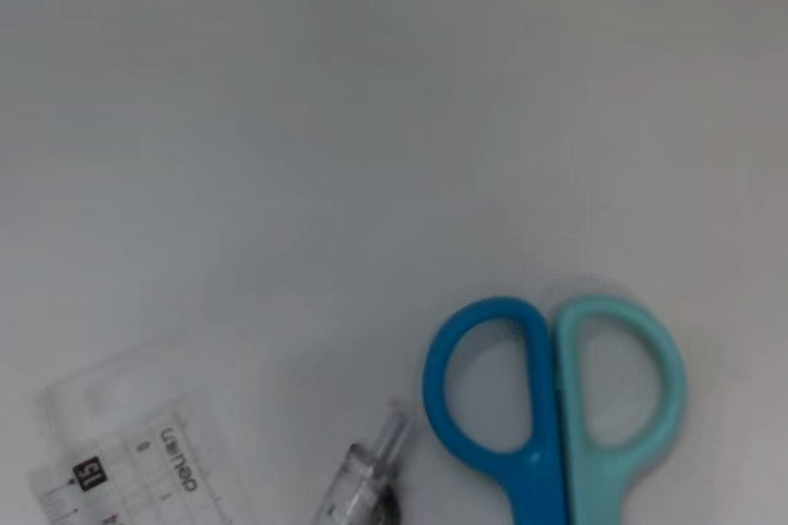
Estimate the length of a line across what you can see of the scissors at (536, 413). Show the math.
Real size ≈ 5.2 cm
Edges: (427, 413), (682, 413)
Size in pixels = 682 - 427 = 255 px
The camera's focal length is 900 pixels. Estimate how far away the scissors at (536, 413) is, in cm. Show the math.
Distance from the camera = focal length * real size / size in pixels = 900 * 5.2 / 255 = 18.4 cm
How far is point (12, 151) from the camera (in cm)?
19.7
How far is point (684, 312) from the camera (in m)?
0.19
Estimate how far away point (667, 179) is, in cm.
19.8
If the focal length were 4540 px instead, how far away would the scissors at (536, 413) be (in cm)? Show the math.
Distance from the camera = focal length * real size / size in pixels = 4540 * 5.2 / 255 = 92.6 cm
